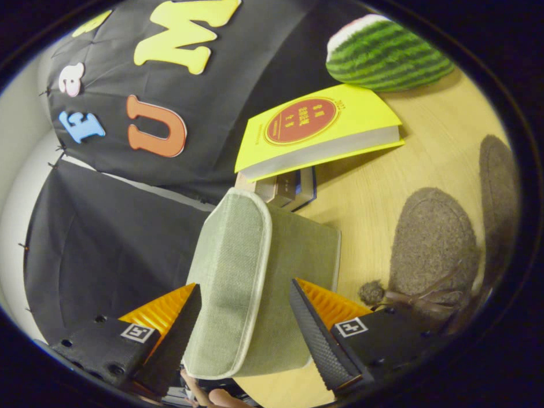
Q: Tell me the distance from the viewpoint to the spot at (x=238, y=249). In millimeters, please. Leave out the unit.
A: 162
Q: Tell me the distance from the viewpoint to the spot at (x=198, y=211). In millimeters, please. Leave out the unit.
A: 1012
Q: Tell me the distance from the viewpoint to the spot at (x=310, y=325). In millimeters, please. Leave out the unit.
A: 82
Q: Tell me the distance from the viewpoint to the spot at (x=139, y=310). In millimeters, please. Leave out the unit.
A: 68
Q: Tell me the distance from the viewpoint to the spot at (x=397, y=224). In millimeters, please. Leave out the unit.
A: 184
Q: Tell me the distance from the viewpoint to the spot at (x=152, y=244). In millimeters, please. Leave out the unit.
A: 849
